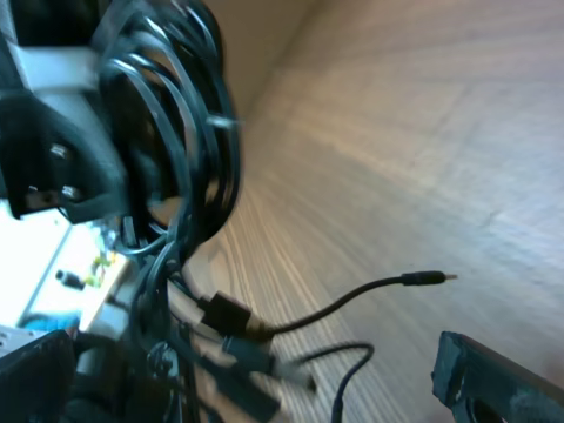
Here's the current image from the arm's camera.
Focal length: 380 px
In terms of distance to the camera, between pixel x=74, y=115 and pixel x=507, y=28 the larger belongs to pixel x=507, y=28.
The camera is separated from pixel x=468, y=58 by thirty-five centimetres.
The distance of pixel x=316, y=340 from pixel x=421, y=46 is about thirty-three centimetres.
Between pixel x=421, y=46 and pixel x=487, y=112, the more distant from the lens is pixel x=421, y=46.
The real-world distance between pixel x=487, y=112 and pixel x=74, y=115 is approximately twenty-nine centimetres.
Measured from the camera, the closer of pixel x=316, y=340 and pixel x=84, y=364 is pixel x=316, y=340.
